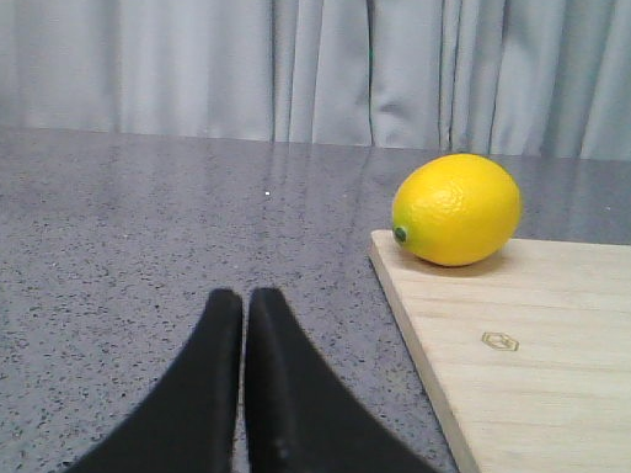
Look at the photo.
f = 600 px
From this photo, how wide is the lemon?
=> 0.078 m
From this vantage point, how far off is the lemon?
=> 0.350 m
